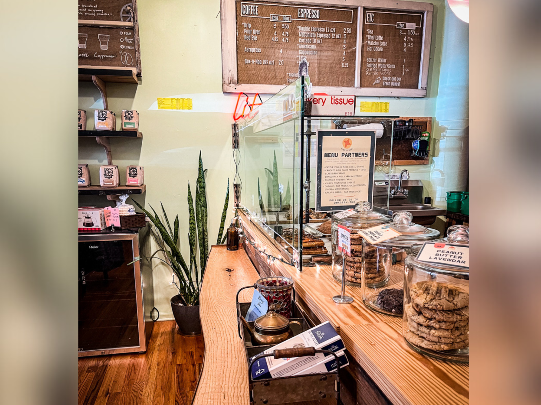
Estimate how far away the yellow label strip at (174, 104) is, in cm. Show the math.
Edges: (157, 103), (192, 104)
Actual size ≈ 28.5 cm
Apparent size = √((192 - 157)² + (104 - 103)²) = 35 px
Focal length ≈ 460 px
Distance from the camera = focal length × actual size / apparent size = 460 × 28.5 / 35 = 374.6 cm
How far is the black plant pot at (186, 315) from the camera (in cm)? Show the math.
Edges: (181, 295), (181, 334)
Actual size ≈ 31.9 cm
Apparent size = 334 - 295 = 39 px
Distance from the camera = focal length × actual size / apparent size = 460 × 31.9 / 39 = 376.3 cm
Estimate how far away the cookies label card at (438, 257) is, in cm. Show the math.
Edges: (420, 250), (469, 257)
Actual size ≈ 10.7 cm
Apparent size = √((469 - 420)² + (257 - 250)²) = 49 px
Distance from the camera = focal length × actual size / apparent size = 460 × 10.7 / 49 = 100.4 cm
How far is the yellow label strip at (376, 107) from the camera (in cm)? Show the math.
Edges: (359, 106), (389, 107)
Actual size ≈ 26.4 cm
Apparent size = √((389 - 359)² + (107 - 106)²) = 30 px
Distance from the camera = focal length × actual size / apparent size = 460 × 26.4 / 30 = 404.8 cm
